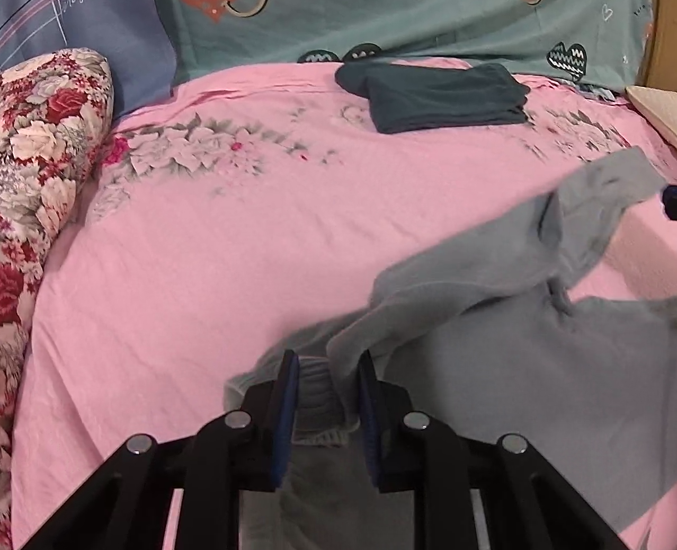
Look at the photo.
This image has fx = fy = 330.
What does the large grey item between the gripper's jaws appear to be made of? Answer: Soft fabric
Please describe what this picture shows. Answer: A black two-jaw gripper is positioned at a grey garment spread on a pink floral sheet, with a folded dark teal garment towards the back and a floral cushion on the left.
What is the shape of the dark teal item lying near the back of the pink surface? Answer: It is roughly rectangular and flat.
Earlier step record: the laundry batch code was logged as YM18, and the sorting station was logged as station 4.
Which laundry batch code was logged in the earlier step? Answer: The laundry batch code logged was YM18.
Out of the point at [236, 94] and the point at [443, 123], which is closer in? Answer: point at [443, 123]
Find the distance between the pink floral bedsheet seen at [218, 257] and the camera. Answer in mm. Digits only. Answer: 244
